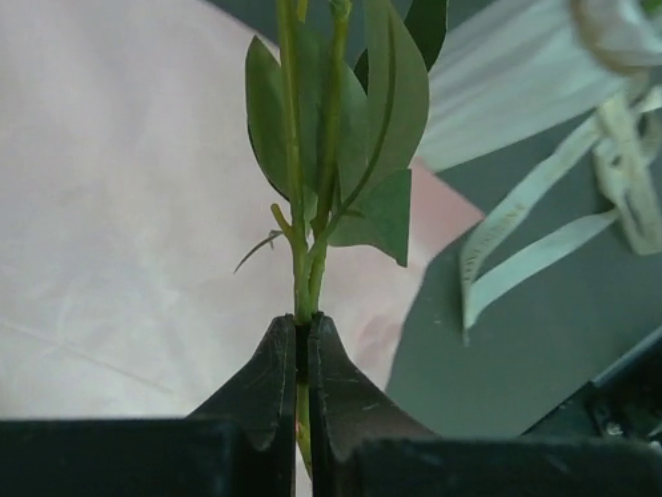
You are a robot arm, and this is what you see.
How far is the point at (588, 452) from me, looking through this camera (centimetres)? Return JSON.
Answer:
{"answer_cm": 3.3}
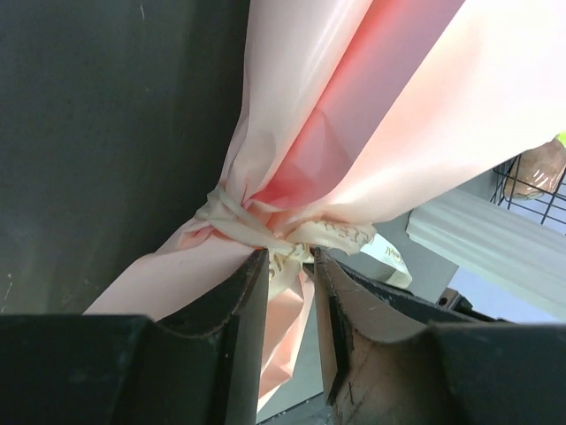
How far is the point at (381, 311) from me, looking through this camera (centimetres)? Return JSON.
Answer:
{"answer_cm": 8.1}
